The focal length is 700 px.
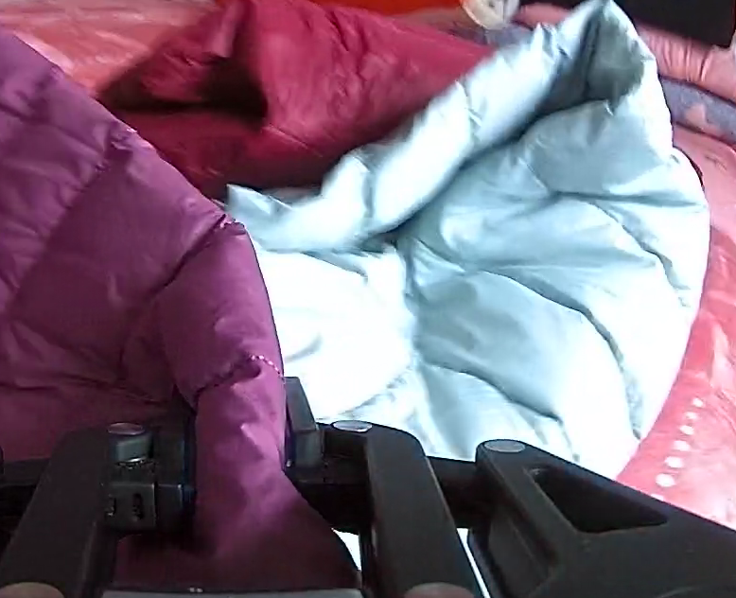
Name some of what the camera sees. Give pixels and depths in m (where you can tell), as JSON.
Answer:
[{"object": "sleeve cuff", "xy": [240, 385]}, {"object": "pale blue quilt", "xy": [515, 243], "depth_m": 0.255}]

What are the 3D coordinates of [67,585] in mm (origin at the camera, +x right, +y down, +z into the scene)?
(-28, 28, 60)

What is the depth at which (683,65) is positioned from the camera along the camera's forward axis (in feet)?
3.08

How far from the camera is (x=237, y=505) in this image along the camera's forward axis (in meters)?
0.10

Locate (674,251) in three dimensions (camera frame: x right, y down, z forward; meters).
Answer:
(0.115, -0.016, 0.247)

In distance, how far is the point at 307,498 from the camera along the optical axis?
99mm

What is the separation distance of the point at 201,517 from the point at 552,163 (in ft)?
0.67

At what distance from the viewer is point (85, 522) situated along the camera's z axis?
0.07 m

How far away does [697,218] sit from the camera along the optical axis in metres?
0.26

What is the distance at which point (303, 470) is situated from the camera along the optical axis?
0.331ft

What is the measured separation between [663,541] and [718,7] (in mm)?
1087

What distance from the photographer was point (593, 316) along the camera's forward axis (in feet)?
0.76

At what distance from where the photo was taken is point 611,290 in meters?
0.24
